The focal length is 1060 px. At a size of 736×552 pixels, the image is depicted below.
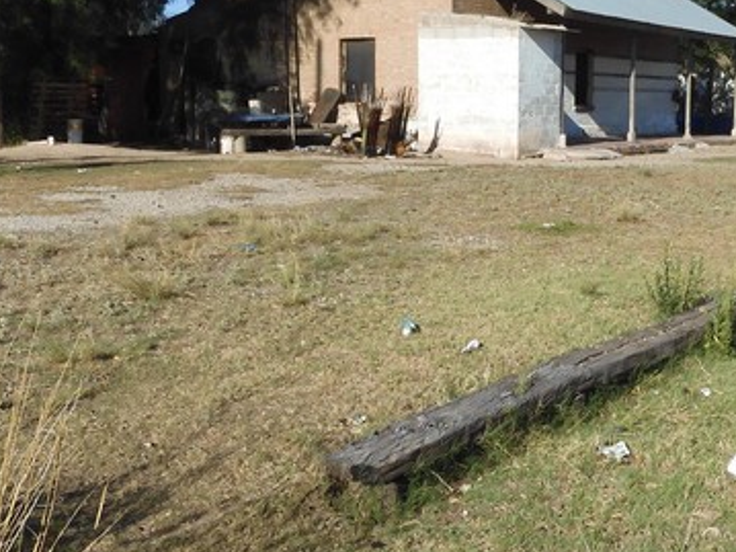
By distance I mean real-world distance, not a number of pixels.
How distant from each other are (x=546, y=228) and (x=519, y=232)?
0.38 meters

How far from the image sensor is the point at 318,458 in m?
3.99

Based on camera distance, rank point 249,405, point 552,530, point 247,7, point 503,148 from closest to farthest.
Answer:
1. point 552,530
2. point 249,405
3. point 503,148
4. point 247,7

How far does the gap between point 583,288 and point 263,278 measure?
7.35 feet

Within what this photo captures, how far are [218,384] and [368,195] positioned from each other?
27.1ft

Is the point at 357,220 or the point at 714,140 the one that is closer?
the point at 357,220

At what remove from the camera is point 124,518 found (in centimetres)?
368

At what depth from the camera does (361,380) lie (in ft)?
16.8

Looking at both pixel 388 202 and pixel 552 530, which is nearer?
pixel 552 530

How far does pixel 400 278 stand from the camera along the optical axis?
7612mm

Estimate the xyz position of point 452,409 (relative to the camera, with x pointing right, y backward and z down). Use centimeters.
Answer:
(34, -420, 53)

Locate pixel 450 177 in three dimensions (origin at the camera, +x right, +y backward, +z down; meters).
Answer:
(1.24, -15.81, -1.47)

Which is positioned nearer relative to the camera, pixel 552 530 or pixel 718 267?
pixel 552 530

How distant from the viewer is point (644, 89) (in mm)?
28344

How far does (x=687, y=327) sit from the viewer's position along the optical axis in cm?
548

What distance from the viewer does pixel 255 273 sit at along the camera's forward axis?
7767 mm

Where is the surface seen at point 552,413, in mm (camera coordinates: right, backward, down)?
(795, -4515, 591)

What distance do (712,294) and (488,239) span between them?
3.25m

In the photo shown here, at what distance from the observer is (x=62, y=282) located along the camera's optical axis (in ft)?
24.5

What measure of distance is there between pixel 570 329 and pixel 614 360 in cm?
113

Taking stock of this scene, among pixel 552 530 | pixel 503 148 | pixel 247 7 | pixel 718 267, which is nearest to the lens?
pixel 552 530

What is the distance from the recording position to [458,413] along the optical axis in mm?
4137

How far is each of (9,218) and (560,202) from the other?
235 inches
